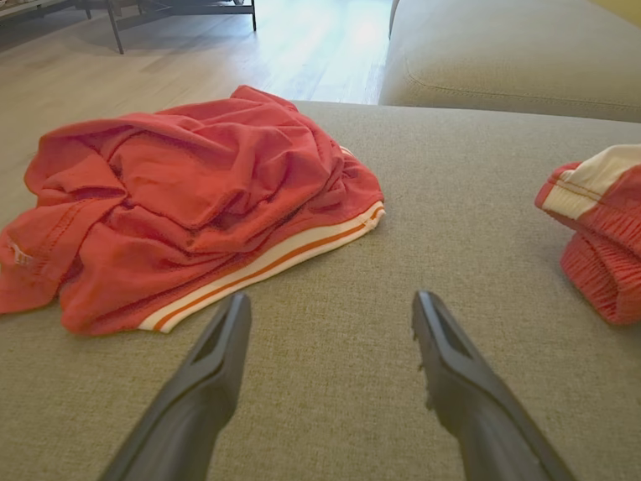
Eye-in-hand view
Distance of pixel 582,466 from the lens? I need it in centimeters.
around 15.6 centimeters

Distance of pixel 605,300 from the lens? I need it in centimeters.
around 19.8 centimeters

Distance of pixel 12,353 from the lens? I need it in centimeters.
around 20.7 centimeters

Distance of pixel 257,56 from the lens? I need it in centimeters.
around 167.7 centimeters

Distance of pixel 7,104 from the lens? I need it in centimeters.
around 130.1 centimeters

Distance of pixel 342,202 from the lens? I need it in centimeters.
around 26.3 centimeters

Please report the distance between the lens and pixel 546,68. I need it in centimeters.
around 61.5 centimeters

